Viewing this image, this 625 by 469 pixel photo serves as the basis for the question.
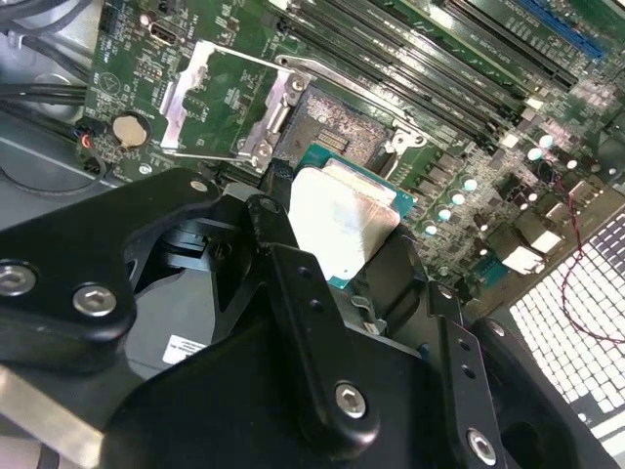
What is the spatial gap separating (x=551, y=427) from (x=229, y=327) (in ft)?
0.256

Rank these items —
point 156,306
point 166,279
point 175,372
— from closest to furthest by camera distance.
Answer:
point 175,372 → point 166,279 → point 156,306

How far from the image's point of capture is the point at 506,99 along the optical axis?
221 millimetres

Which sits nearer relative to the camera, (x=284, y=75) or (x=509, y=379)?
(x=509, y=379)

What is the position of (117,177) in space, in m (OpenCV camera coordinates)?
(-0.130, -0.037, 0.260)

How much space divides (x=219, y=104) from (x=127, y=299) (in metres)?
0.191

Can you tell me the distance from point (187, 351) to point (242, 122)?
135 mm

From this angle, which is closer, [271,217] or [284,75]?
[271,217]

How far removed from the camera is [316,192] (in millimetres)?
135

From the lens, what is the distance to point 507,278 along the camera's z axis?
0.282 metres

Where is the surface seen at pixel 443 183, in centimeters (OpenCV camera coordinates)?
(8.9, -3.3, 25.7)

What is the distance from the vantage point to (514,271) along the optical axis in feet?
0.916

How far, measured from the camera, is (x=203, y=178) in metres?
0.107

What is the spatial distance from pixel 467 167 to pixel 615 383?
14.1cm

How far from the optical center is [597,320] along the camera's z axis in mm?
213

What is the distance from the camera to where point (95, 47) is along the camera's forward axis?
227mm

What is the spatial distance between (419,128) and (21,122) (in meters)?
0.259

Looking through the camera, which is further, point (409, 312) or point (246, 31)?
point (246, 31)

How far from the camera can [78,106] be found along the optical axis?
250 mm

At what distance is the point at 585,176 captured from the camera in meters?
0.243

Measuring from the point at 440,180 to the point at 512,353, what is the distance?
0.537 feet

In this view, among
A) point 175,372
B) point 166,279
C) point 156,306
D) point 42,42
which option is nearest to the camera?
point 175,372

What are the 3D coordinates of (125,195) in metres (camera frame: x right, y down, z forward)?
(-0.041, -0.008, 0.085)
